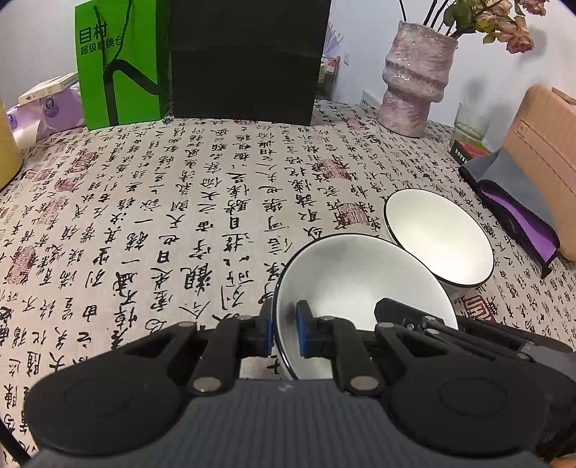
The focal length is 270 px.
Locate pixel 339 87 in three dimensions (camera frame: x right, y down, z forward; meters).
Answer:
(0.392, -1.121, 1.731)

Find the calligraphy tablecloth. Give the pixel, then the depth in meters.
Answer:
[162,216], 0.268 meters

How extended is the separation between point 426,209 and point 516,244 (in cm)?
23.0

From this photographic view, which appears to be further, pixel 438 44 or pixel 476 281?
pixel 438 44

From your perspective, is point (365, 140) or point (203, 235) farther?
point (365, 140)

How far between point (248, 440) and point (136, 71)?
539 millimetres

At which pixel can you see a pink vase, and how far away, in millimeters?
(414,79), 413 millimeters

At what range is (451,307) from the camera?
0.146 meters

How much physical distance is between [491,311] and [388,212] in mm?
170

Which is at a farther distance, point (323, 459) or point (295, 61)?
point (295, 61)

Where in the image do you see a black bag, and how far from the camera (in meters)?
(248, 61), 0.374 meters

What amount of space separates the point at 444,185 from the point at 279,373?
39.0 cm

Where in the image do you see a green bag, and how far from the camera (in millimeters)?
(119,65), 342 millimeters

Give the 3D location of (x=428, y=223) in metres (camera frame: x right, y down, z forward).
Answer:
(0.151, -0.017, 0.257)

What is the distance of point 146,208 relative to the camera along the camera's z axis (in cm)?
27.5

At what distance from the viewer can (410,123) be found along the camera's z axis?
0.486 metres

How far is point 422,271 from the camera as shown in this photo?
16.4cm

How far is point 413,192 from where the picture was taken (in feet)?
0.811

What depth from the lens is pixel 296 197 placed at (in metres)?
0.312

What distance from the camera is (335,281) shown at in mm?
175

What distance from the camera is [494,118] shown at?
553mm
